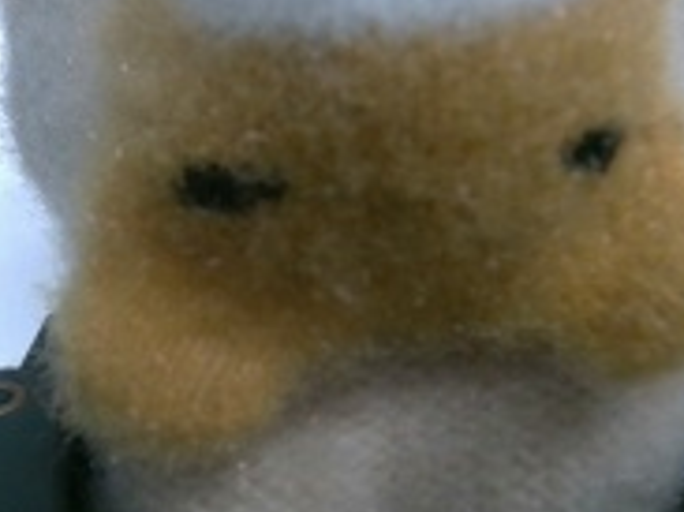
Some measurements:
Input: I want to know how far the tan-and-white plush toy at (383, 218) is from the camera. If something is missing from the image, reply 'null'.
Output: Roughly 5.5 cm
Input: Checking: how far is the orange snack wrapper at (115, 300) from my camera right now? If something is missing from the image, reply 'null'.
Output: null
